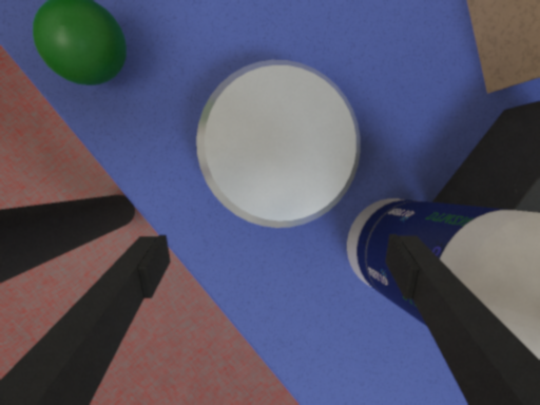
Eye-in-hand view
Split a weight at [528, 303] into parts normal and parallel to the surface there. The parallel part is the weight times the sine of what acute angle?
59 deg
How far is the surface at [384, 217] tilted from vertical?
0 deg
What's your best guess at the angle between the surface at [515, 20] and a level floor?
90 deg
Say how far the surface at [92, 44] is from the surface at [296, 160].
4.2 in
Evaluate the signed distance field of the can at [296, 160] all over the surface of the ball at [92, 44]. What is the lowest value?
1.8 in
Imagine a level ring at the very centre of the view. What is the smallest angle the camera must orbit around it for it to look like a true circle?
9 deg
